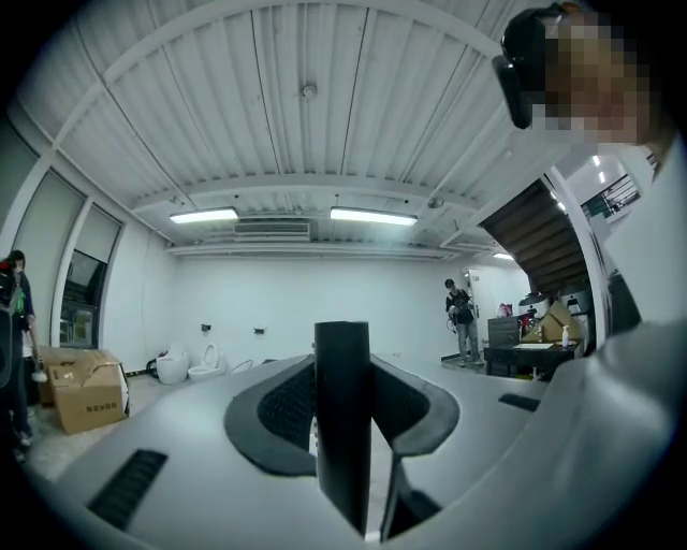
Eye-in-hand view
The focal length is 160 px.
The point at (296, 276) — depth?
Around 2982 mm.
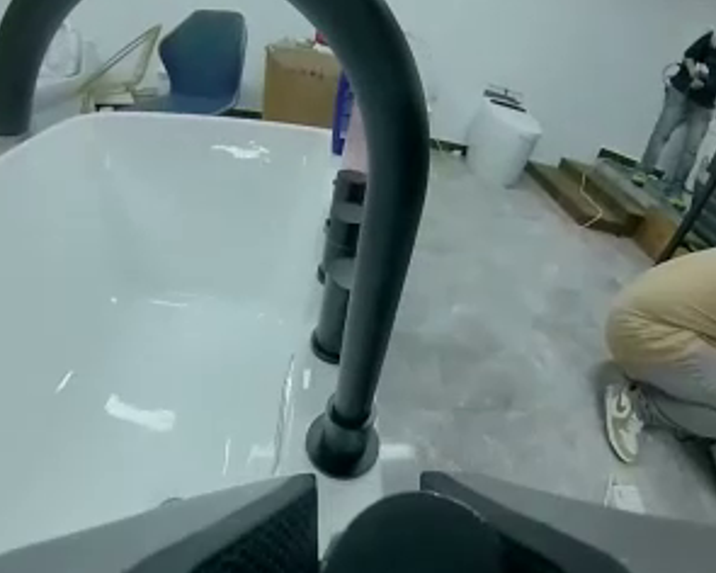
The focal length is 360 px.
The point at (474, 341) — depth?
Around 1186 mm.
